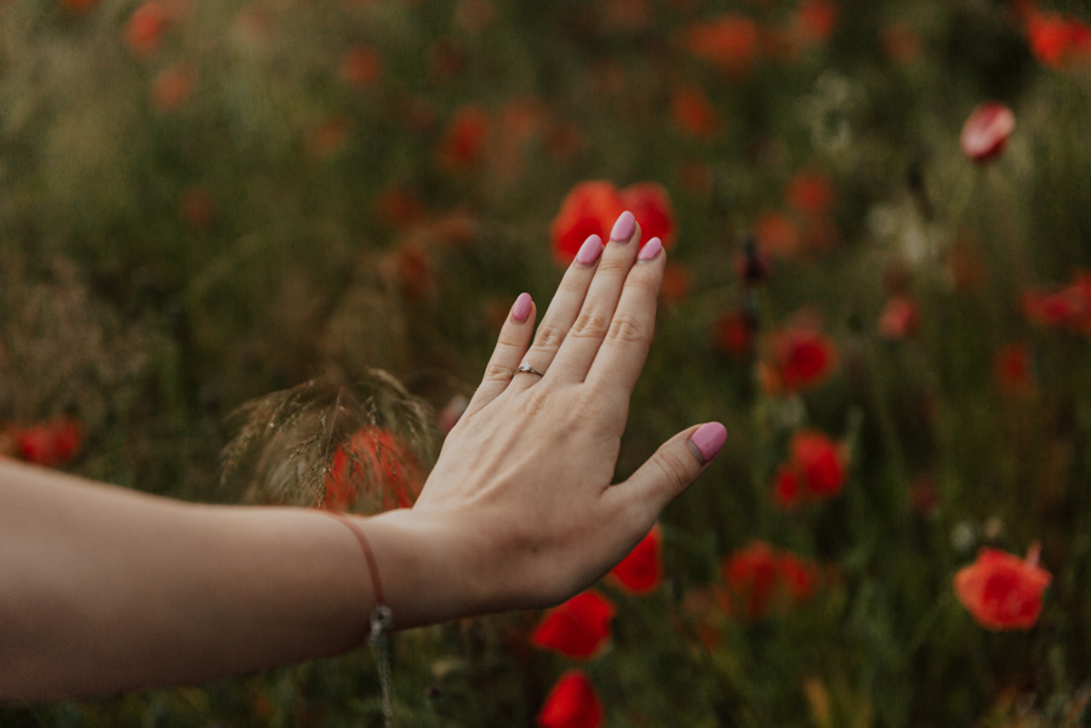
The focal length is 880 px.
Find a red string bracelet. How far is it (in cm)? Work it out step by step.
Pixel: (376, 583)
Endpoints: (346, 516), (386, 635)
Span in pixels = √((386 - 346)² + (635 - 516)²) = 126 px
Physical span ≈ 5.0 cm
Depth = focal length × physical span / span in pixels = 880 × 5.0 / 126 = 34.9 cm
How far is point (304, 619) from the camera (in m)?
0.337
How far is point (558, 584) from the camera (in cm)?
40.3
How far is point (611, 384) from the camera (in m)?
0.462
